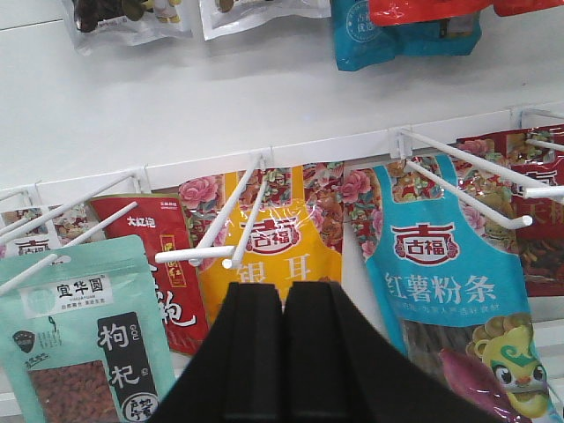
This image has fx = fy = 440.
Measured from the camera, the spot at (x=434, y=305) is 498 millimeters away.
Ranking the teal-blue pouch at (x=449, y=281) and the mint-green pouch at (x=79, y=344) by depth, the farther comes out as the teal-blue pouch.
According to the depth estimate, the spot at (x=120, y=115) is 531 millimeters from the camera.
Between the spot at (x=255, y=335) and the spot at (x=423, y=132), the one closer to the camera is the spot at (x=255, y=335).
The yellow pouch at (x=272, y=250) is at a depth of 503 millimeters.
